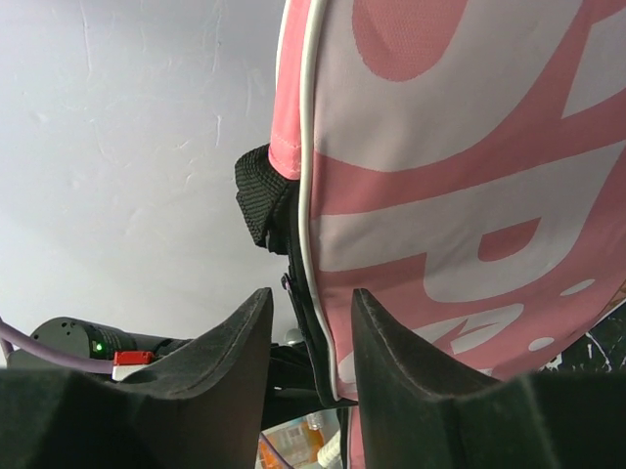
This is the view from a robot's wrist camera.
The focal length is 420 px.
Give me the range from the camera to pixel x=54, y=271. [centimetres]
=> 76.0 centimetres
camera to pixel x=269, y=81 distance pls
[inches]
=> 29.8 inches
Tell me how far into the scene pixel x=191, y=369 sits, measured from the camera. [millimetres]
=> 75 millimetres
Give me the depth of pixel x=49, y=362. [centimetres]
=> 26.6 centimetres
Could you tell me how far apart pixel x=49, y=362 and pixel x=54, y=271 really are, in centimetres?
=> 57.8 centimetres
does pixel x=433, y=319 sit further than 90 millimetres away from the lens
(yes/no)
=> yes
